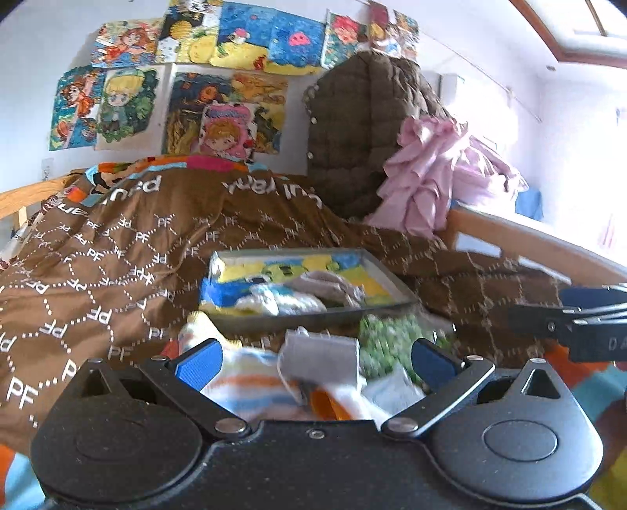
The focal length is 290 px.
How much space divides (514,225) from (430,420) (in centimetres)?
67.5

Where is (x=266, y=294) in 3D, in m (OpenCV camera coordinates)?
(-0.085, 0.040, 0.488)

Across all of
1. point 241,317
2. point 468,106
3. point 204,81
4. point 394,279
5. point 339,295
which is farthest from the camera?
point 468,106

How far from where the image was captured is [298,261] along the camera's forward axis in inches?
26.68

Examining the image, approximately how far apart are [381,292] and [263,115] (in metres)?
1.02

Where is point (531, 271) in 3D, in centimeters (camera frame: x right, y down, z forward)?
(41.2, 0.1, 45.6)

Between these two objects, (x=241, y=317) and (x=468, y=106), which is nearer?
(x=241, y=317)

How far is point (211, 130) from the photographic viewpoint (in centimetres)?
110.7

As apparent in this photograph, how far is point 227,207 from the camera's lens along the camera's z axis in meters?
0.74

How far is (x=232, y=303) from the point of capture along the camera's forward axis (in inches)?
19.90

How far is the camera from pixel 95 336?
286mm

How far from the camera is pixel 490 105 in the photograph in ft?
5.65

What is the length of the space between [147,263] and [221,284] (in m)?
0.17

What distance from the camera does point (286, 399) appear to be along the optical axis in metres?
0.26

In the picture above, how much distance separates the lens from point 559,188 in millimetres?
2071

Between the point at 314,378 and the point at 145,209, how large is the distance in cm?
61.8

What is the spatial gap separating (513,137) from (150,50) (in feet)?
8.79

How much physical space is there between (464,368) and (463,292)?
478 mm

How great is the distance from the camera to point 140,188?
2.240 ft

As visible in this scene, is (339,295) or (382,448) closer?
(382,448)

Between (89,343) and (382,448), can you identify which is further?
(89,343)

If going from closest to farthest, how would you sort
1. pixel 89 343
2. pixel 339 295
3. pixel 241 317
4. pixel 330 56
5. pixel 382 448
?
pixel 382 448
pixel 89 343
pixel 241 317
pixel 339 295
pixel 330 56

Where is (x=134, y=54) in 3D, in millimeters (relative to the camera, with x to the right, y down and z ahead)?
(-790, -930, 811)
